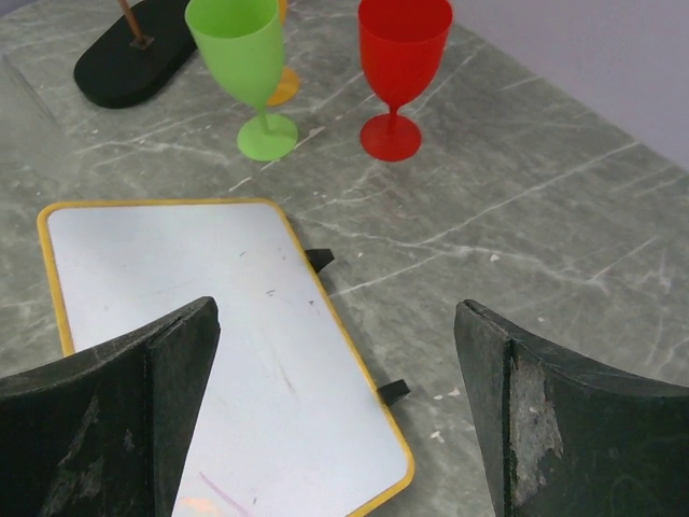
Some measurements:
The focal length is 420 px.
Does the camera see the point at <177, 336> at a greater distance than the point at <52, 401>? Reply YES or NO.
YES
Compare the depth of the point at <526, 427> and the point at <168, 95>; which is closer to the camera?
the point at <526, 427>
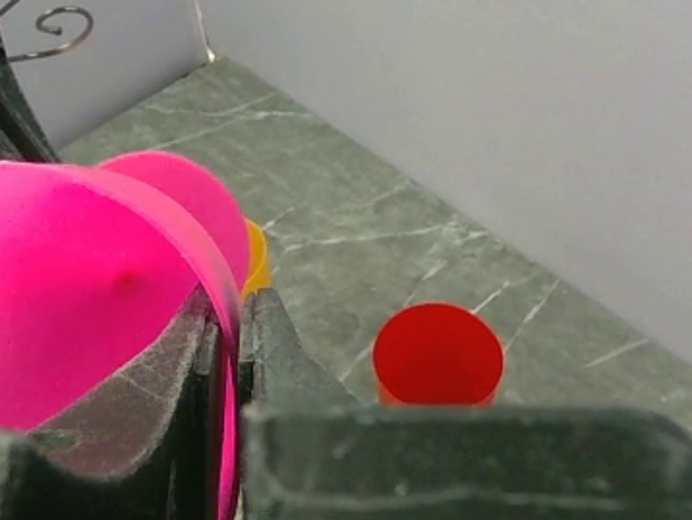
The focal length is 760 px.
Does the camera see the point at <416, 29> at a greater distance than the point at <219, 223>? Reply YES or NO.
YES
Compare the depth of the point at <68, 124> and the point at <173, 379>; which is closer to the camera?
the point at <173, 379>
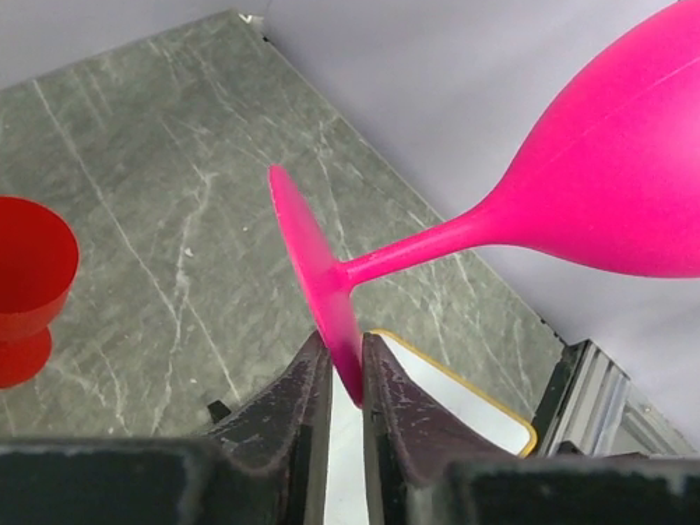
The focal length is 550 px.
Does the camera see the point at <640, 440> at a greater distance than the point at <467, 239>? Reply YES or NO.
YES
Compare the depth of the point at <699, 295> and the point at <639, 363>; which is closer to the camera?
the point at <699, 295>
